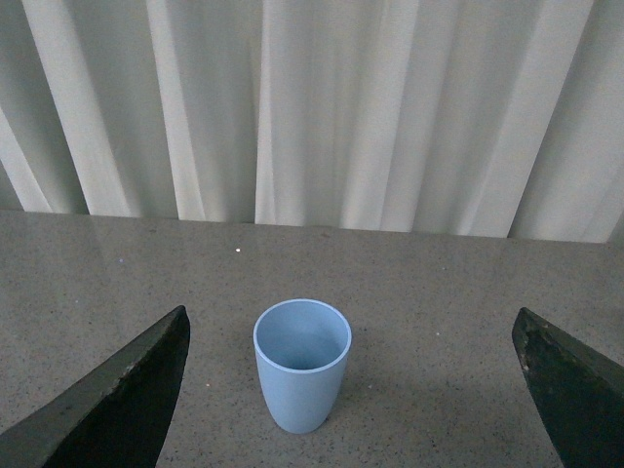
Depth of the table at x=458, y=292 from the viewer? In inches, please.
20.9 in
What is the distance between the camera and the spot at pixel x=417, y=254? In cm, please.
60.7 cm
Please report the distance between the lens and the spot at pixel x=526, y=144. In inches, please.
21.9 in
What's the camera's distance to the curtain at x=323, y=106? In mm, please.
572 mm
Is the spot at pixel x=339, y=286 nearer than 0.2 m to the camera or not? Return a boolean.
false
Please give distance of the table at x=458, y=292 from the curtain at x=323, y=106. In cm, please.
32.8 cm
